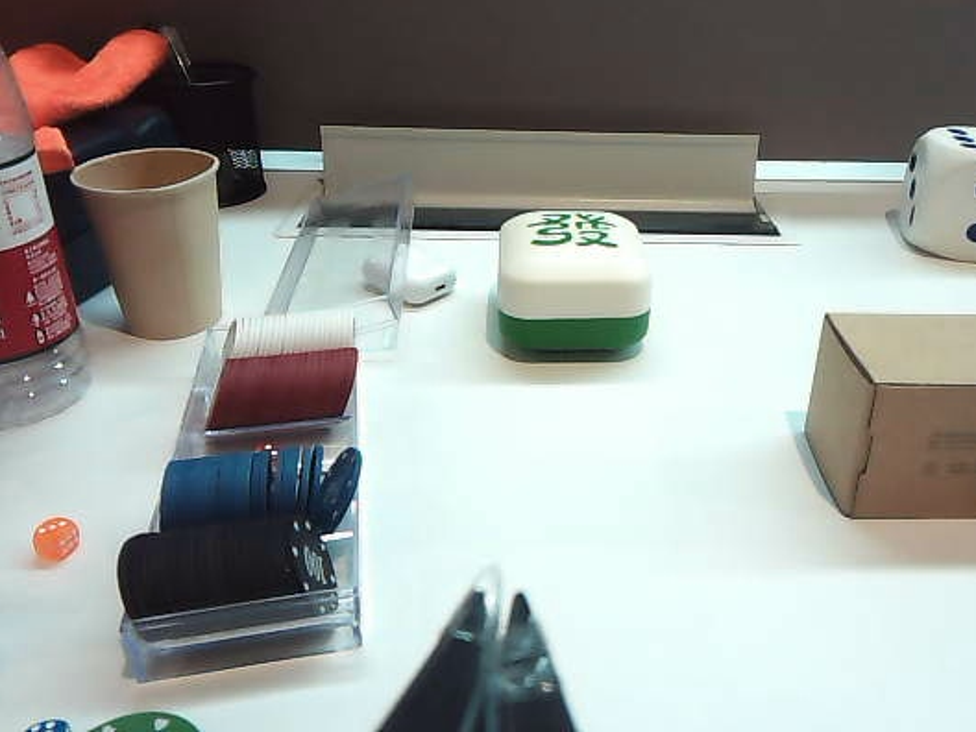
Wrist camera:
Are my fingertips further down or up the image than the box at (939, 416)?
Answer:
down
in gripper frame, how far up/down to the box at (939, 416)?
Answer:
129 millimeters down
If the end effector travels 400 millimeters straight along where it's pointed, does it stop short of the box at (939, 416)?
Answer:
no
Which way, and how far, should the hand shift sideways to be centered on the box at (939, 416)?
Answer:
154 millimeters right
